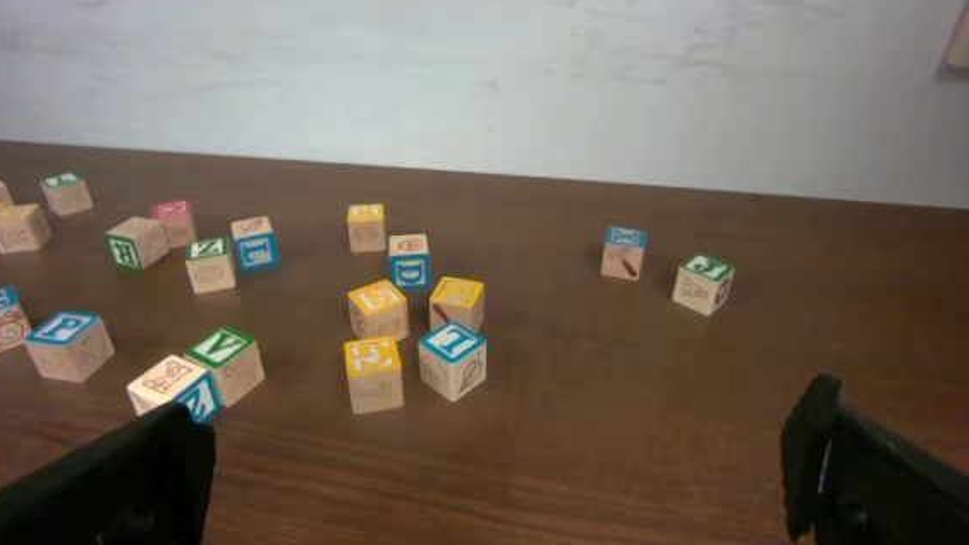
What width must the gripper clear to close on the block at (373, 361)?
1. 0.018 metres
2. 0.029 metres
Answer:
2.
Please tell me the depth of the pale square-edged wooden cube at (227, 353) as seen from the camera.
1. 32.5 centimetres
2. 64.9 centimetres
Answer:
1.
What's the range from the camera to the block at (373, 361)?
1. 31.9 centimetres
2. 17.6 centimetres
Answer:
1.
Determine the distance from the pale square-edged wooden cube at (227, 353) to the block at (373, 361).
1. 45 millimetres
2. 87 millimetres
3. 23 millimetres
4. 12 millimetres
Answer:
2.
